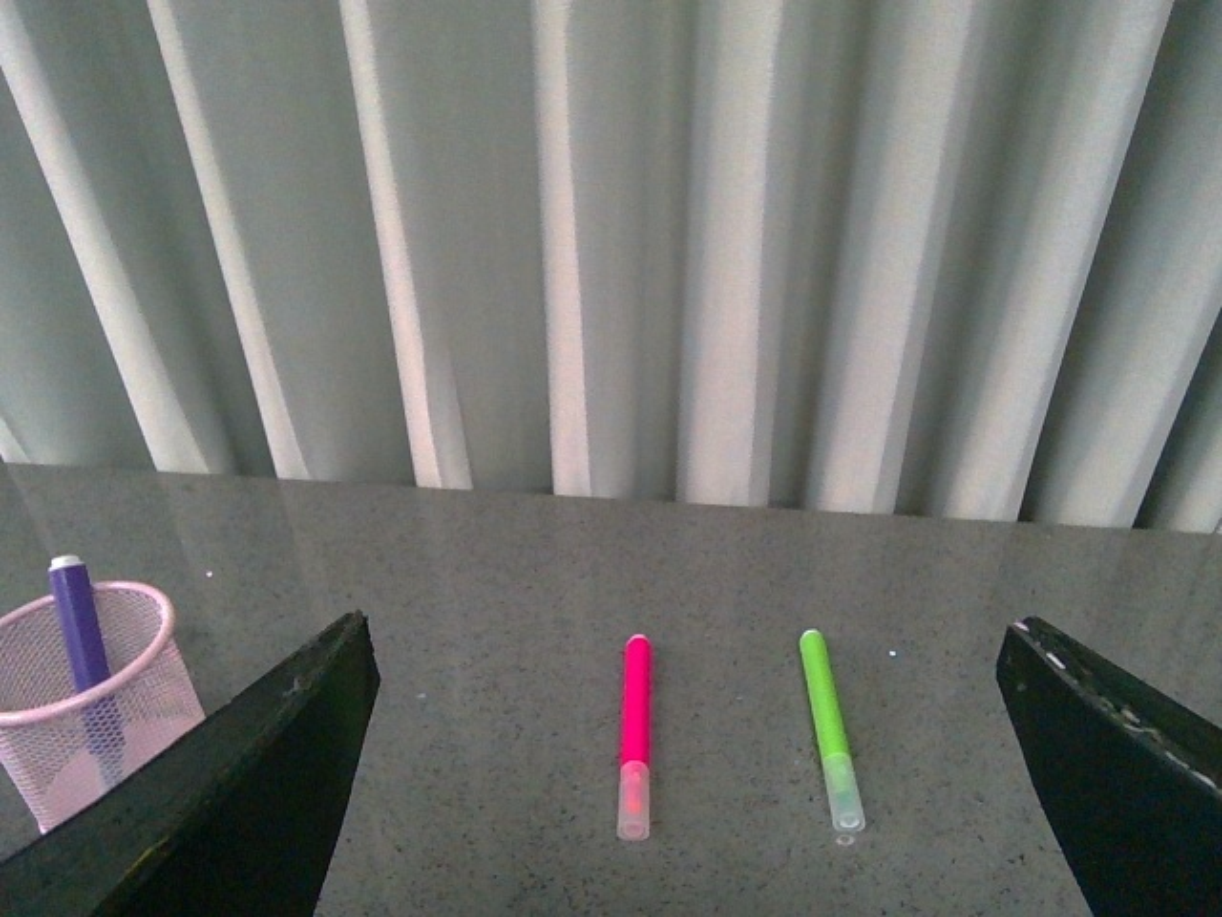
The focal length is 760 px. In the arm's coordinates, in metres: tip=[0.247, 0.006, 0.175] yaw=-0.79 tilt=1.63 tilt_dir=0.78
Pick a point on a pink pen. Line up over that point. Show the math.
Pink pen: at (634, 730)
Going straight down, the gripper lands: below the picture
Error right in the picture ~ -0.004 m
Error up in the picture ~ 0.225 m
Picture right, in the arm's axes = (cos(yaw), sin(yaw)) = (cos(-0.79), sin(-0.79)) = (0.704, -0.710)
Picture up, in the arm's axes = (-sin(yaw), cos(yaw)) = (0.710, 0.704)
Move = error right * picture right + error up * picture up = -0.004 * (0.704, -0.710) + 0.225 * (0.710, 0.704) = (0.157, 0.161) m
Goal = tip + move = (0.247, 0.006) + (0.157, 0.161) = (0.404, 0.167) m
Length of the move = sqrt(0.157**2 + 0.161**2) = 0.225 m
Lined up before moving (within 0.02 m)? 0.225 >= 0.02, so no
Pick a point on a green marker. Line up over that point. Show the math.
Green marker: at (829, 726)
Going straight down, the gripper lands: below the picture
Error right in the picture ~ 0.104 m
Error up in the picture ~ 0.228 m
Picture right, in the arm's axes = (cos(yaw), sin(yaw)) = (cos(-0.79), sin(-0.79)) = (0.704, -0.710)
Picture up, in the arm's axes = (-sin(yaw), cos(yaw)) = (0.710, 0.704)
Move = error right * picture right + error up * picture up = 0.104 * (0.704, -0.710) + 0.228 * (0.710, 0.704) = (0.235, 0.087) m
Goal = tip + move = (0.247, 0.006) + (0.235, 0.087) = (0.482, 0.093) m
Length of the move = sqrt(0.235**2 + 0.087**2) = 0.251 m
Lined up before moving (within 0.02 m)? 0.251 >= 0.02, so no
